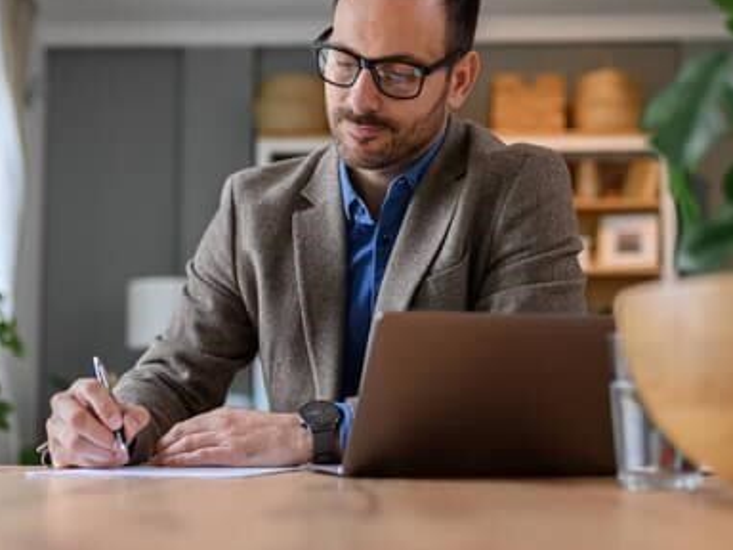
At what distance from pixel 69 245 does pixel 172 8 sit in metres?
1.27

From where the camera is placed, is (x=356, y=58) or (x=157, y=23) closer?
(x=356, y=58)

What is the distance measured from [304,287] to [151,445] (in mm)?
466

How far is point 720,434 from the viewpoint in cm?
61

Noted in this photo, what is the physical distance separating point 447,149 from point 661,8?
14.5 feet

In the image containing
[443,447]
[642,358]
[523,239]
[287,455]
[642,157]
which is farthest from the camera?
[642,157]

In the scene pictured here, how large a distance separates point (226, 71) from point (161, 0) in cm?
54

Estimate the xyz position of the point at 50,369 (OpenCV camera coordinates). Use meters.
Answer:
(-1.53, 0.46, 6.43)

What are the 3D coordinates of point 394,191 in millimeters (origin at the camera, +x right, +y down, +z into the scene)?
(44, -131, 2106)

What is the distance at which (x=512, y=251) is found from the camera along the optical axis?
6.52 ft

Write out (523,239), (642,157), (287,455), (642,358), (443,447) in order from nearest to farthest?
(642,358) → (443,447) → (287,455) → (523,239) → (642,157)

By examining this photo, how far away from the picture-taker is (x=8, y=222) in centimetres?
546

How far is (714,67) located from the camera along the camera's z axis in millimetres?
586

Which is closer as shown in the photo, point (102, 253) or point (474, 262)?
point (474, 262)

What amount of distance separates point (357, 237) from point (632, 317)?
4.86 feet

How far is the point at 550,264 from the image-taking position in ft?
6.45

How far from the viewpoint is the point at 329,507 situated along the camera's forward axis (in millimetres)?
735

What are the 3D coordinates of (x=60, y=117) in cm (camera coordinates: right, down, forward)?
(-150, -77, 650)

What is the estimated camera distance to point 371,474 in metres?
1.15

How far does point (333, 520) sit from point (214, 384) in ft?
4.91

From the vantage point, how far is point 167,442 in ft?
5.05

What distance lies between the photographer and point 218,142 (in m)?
6.49

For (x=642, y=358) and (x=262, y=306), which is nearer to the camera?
(x=642, y=358)
